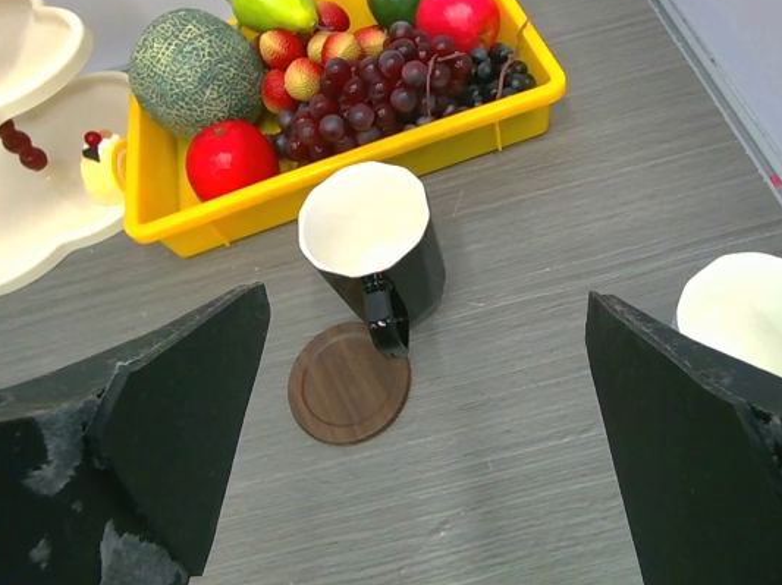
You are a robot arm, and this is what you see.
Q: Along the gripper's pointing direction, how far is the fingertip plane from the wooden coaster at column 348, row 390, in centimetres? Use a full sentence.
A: For the fingertips to be even with the wooden coaster, the arm must advance 9.3 centimetres.
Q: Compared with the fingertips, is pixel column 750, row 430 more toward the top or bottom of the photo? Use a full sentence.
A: Pixel column 750, row 430 is closer to the bottom edge than the fingertips.
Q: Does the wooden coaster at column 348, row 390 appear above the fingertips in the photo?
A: No.
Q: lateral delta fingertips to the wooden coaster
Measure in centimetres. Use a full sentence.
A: The arm's lateral step to align the jaws with the wooden coaster is 5.7 centimetres left.
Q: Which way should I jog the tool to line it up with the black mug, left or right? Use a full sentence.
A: To bring the tool in line with the black mug, nudge it left.
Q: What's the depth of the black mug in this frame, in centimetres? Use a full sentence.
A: The black mug has a depth from the camera of 36.3 centimetres.
